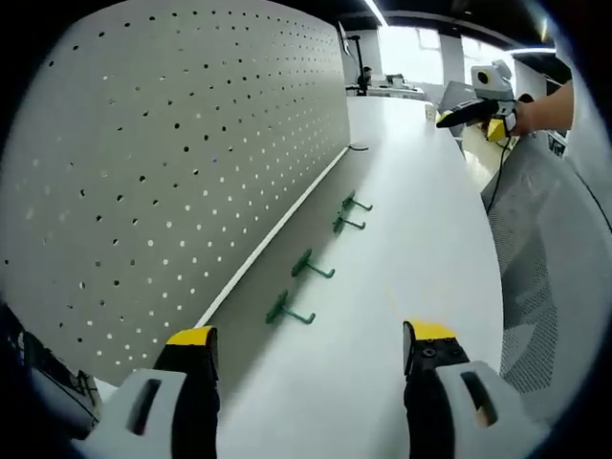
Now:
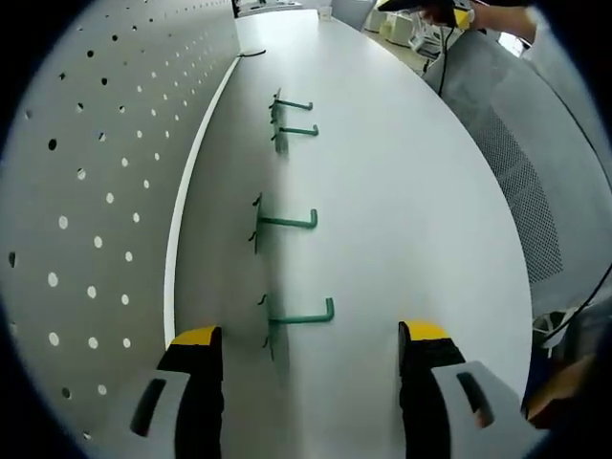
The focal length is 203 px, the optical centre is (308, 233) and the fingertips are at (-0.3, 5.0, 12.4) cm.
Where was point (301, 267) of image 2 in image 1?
[311, 297]
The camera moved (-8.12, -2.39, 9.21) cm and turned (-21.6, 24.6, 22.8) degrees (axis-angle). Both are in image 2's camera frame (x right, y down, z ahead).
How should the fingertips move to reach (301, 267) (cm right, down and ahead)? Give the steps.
In image 1: (311, 297)
Lens distortion: small
With the camera's turn undone = (311, 297) rotated by (21.6, -24.6, -22.8) degrees = (233, 233)
Parallax in x = 233 - 301 = -68 px
Pixels from centre = 233 - 308 = -75 px
Depth = (focal length * move right - pixels from centre * move ahead) / parallax = (203 * (-8.12) - (-75) * 9.21) / (-68) = (-1648.36 - (-690.75)) / (-68) = -957.61 / (-68) = 14.1 cm
Right of the camera = (x - centre x) * depth / focal length = (301 - 308) * 14.1 / 203 = -0.5 cm
Down from the camera = (y - centre y) * depth / focal length = (267 - 233) * 14.1 / 203 = 2.4 cm
From the fingertips = (right, down, depth) - fingertips = (-0.5, 2.4, 14.1) - (-0.3, 5.0, 12.4) = (-0.2, -2.6, 1.7) cm
Would closing now pinch that exact spot? no
